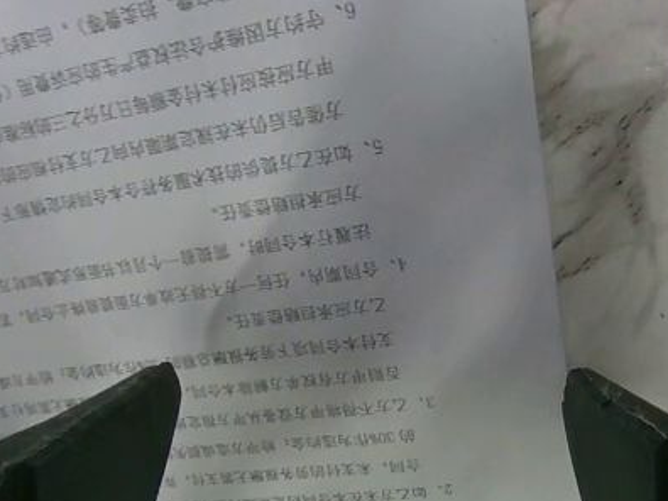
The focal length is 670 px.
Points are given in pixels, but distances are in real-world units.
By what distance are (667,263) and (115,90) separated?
0.123 meters

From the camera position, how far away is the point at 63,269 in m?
0.169

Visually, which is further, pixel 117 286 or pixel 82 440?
pixel 117 286

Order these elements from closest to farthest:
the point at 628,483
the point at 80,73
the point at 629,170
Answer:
the point at 628,483 < the point at 629,170 < the point at 80,73

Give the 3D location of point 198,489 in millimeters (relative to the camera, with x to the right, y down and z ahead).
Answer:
(-37, 66, 182)

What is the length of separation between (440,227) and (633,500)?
0.218 ft

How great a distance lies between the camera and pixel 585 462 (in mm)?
129

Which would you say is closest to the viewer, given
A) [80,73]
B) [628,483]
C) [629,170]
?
[628,483]

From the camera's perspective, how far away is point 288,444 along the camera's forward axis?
0.170m

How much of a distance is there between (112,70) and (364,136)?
56 millimetres

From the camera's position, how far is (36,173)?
6.37 inches

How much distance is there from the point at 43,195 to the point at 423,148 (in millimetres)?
91

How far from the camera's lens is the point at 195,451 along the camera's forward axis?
17.8cm

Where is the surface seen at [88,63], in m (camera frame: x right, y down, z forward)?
(-0.052, -0.040, 0.150)

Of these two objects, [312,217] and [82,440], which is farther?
[312,217]

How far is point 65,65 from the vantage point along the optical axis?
0.151 m

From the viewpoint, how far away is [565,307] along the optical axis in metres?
0.141

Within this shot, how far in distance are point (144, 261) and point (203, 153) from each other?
0.032 metres

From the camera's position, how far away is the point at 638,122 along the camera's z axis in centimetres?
12.6

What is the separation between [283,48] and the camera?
0.138m

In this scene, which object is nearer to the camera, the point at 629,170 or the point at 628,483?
the point at 628,483

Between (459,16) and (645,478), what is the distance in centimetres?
8.9

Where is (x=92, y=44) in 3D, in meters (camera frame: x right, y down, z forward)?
(-0.051, -0.043, 0.148)
